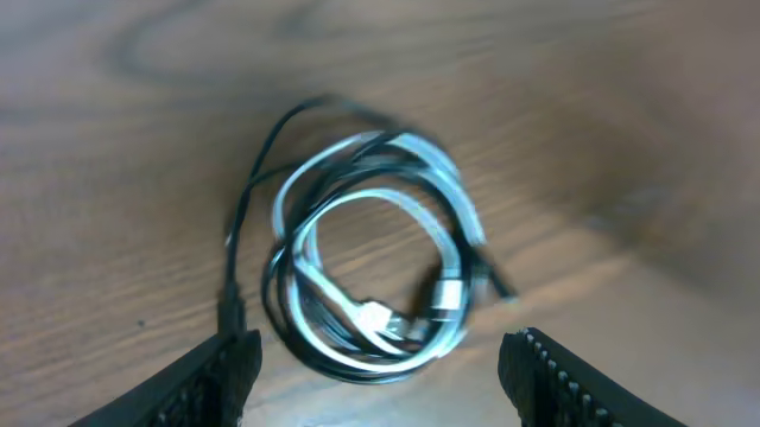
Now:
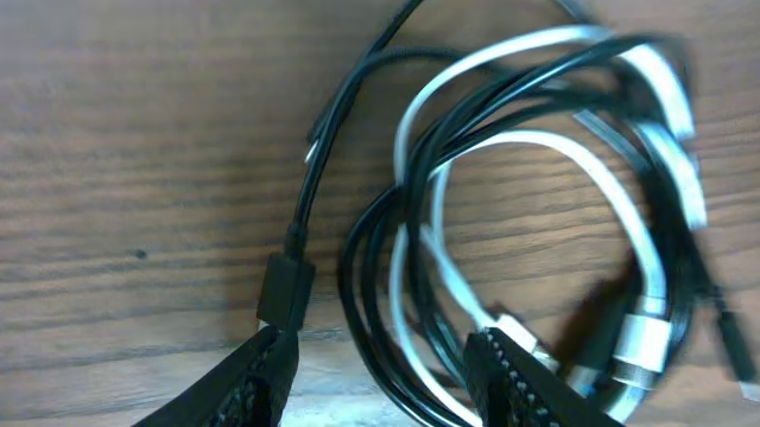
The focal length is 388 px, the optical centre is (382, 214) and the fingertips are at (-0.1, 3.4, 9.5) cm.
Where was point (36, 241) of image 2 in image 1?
[78, 333]
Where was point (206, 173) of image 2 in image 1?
[171, 267]
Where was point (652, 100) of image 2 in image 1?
[421, 159]
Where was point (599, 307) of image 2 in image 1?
[429, 283]
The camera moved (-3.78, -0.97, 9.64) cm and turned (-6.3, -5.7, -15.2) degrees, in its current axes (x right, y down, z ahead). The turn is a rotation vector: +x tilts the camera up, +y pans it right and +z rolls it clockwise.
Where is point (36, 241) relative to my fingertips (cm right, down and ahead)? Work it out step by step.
In image 1: (78, 333)
Lens distortion: small
With the camera's turn undone = (78, 333) rotated by (6.3, 5.7, 15.2) degrees = (127, 210)
Shift in x = 127 - 36 = 91 px
Pixels from centre = 127 - 382 = -255 px
Depth = (focal length × move right - pixels from centre × move ahead) / shift = (388 × (-3.78) - (-255) × 9.64) / 91 = (-1466.64 - (-2458.2)) / 91 = 991.56 / 91 = 10.9 cm
Right of the camera ≈ -9.9 cm
Down from the camera ≈ 0.8 cm
From the fingertips = (right, down, depth) - fingertips = (-9.9, 0.8, 10.9) - (-0.1, 3.4, 9.5) = (-9.8, -2.6, 1.4) cm
Would the fingertips close on that exact spot? no
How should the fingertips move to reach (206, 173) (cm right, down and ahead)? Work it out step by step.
In image 1: (171, 267)
Lens distortion: small, but the point shifts too little to triangulate reliably
Estimated depth ≈ 12.3 cm
Right of the camera = (x - centre x) × depth / focal length = (206 - 382) × 12.3 / 388 = -5.6 cm
Down from the camera = (y - centre y) × depth / focal length = (173 - 214) × 12.3 / 388 = -1.3 cm
From the fingertips = (right, down, depth) - fingertips = (-5.6, -1.3, 12.3) - (-0.1, 3.4, 9.5) = (-5.5, -4.7, 2.8) cm
Would the fingertips close on that exact spot? no
